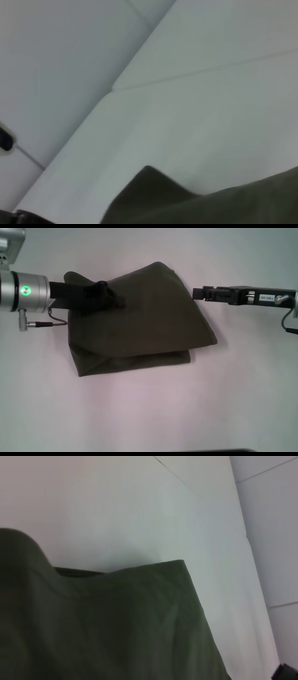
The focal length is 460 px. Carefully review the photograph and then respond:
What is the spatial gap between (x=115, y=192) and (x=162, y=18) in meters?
0.558

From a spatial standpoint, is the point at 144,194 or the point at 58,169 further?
the point at 58,169

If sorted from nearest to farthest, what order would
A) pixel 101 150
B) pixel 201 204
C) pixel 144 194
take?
pixel 201 204 < pixel 144 194 < pixel 101 150

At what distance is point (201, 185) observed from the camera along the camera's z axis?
1.577ft

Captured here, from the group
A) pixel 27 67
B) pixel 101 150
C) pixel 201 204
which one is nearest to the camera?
pixel 201 204

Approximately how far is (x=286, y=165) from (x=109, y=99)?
0.520m

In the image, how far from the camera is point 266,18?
0.661 metres

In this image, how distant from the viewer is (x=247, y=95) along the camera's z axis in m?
0.547

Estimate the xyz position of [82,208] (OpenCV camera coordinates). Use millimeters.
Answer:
(-92, 132, 636)

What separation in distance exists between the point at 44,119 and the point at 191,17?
347 mm

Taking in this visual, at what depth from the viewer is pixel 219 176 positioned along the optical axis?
0.471 metres

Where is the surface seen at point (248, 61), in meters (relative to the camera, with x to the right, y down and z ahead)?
(0.127, -0.065, 0.604)

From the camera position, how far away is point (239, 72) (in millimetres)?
600

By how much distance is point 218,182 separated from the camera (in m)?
0.465

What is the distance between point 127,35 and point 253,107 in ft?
1.755

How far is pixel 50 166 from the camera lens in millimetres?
855

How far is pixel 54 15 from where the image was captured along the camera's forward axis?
0.909 m

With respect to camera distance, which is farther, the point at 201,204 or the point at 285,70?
the point at 285,70

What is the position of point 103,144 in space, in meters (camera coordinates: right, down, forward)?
(-0.073, 0.053, 0.749)

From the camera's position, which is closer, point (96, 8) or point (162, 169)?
point (162, 169)

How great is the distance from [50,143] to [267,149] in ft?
1.770

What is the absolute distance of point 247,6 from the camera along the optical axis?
0.739 meters

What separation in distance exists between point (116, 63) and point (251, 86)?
1.554ft
